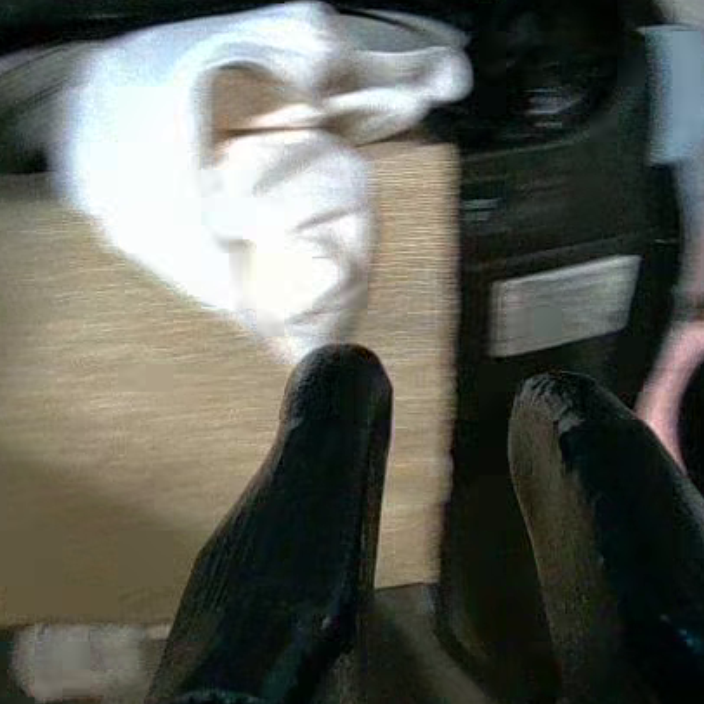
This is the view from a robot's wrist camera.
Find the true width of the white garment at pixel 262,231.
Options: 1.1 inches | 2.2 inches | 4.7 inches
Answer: 4.7 inches
